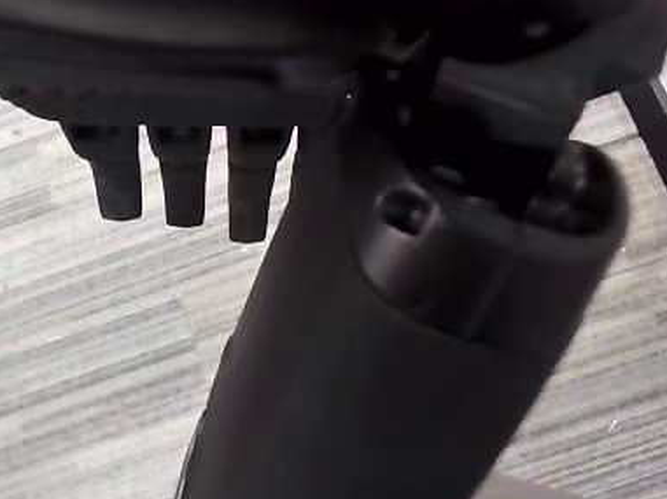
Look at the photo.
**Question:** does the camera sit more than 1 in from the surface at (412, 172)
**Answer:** Yep.

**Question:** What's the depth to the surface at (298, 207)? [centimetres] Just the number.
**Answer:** 8.0

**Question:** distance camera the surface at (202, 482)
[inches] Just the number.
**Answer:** 4.5

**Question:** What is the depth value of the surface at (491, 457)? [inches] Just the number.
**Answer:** 3.3

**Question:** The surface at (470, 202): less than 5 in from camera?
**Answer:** Yep.

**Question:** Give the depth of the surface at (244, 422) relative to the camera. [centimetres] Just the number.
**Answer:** 9.5

